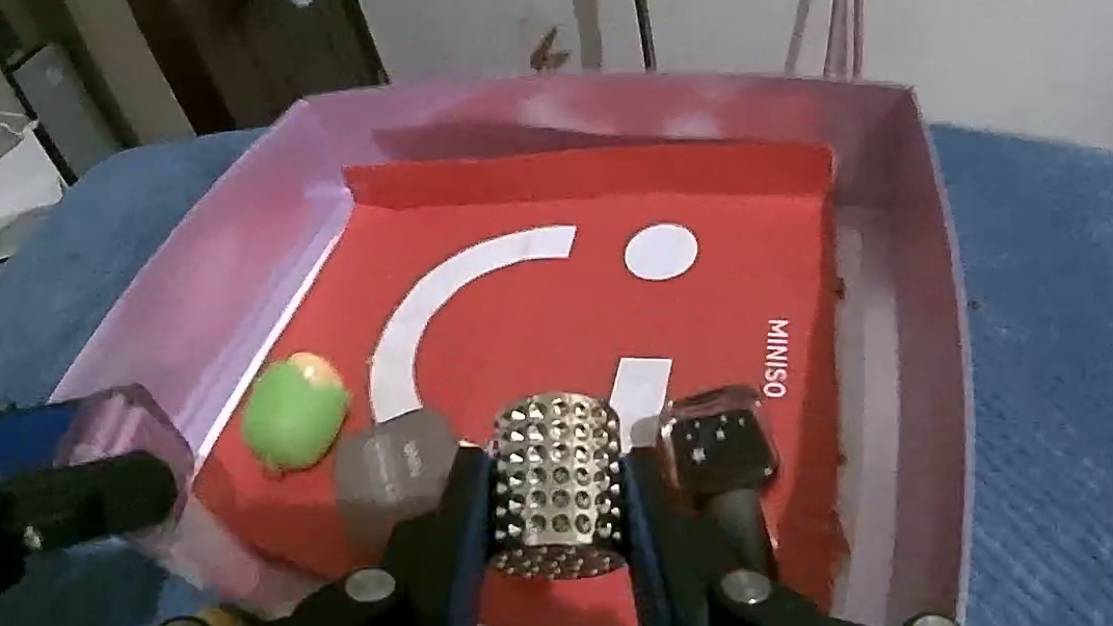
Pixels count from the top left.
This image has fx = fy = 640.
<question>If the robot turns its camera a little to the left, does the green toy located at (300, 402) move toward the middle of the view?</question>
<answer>yes</answer>
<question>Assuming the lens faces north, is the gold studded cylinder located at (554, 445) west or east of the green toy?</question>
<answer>east</answer>
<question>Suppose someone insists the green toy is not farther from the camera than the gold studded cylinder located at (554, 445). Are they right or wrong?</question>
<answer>wrong</answer>
